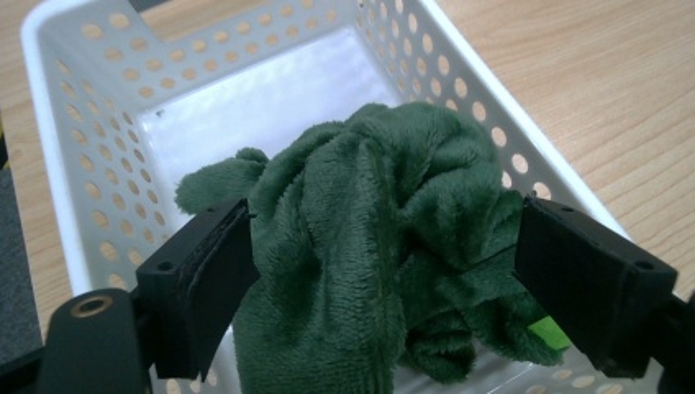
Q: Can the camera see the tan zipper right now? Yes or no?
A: No.
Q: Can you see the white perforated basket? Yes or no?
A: Yes.
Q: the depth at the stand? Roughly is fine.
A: Not visible.
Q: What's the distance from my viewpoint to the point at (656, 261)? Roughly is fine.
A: 0.06 metres.
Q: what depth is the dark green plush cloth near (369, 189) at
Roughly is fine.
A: 0.11 metres.
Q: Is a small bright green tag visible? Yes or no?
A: Yes.
